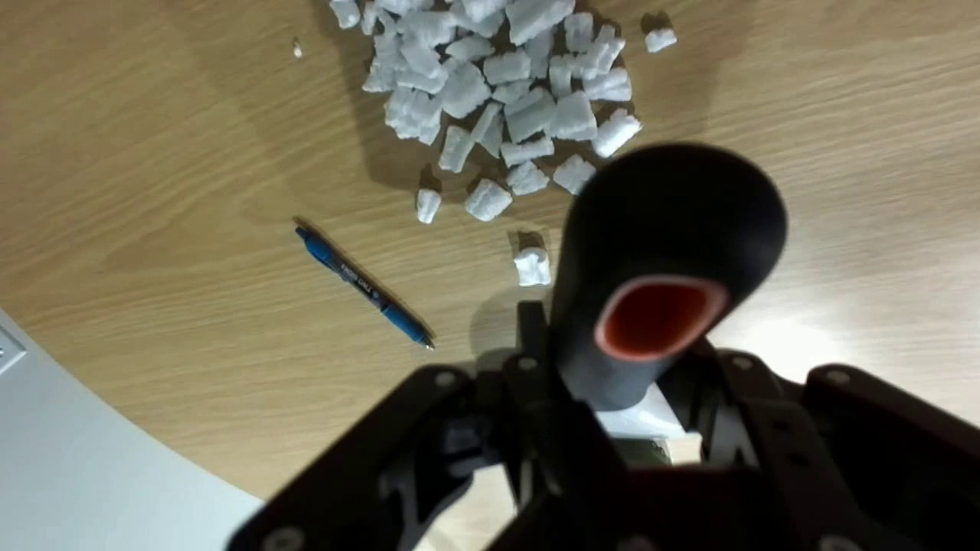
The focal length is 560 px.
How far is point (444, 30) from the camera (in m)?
0.30
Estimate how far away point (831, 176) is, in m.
0.32
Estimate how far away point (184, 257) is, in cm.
46.2
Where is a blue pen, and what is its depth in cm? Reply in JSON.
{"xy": [364, 288], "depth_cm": 43.5}
